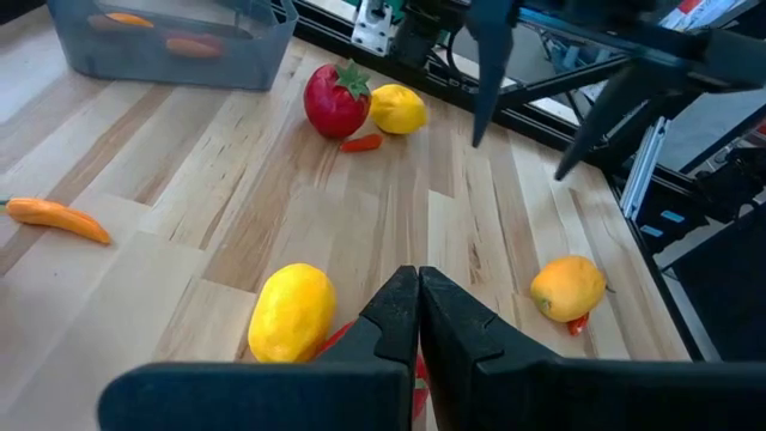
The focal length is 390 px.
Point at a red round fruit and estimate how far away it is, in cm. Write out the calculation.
Pixel: (336, 95)
Edges: (336, 65), (336, 138)
Apparent size = 138 - 65 = 73 px
Physical size ≈ 6.9 cm
Distance = focal length * physical size / apparent size = 390 * 6.9 / 73 = 36.9 cm
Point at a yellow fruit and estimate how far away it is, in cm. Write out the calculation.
Pixel: (293, 311)
Edges: (257, 304), (328, 327)
Apparent size = sqrt((328 - 257)^2 + (327 - 304)^2) = 75 px
Physical size ≈ 4.4 cm
Distance = focal length * physical size / apparent size = 390 * 4.4 / 75 = 22.9 cm
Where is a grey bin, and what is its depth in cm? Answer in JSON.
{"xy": [184, 29], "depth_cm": 32.7}
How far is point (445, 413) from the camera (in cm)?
7.6
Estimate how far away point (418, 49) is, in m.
0.520
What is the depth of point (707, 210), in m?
0.674
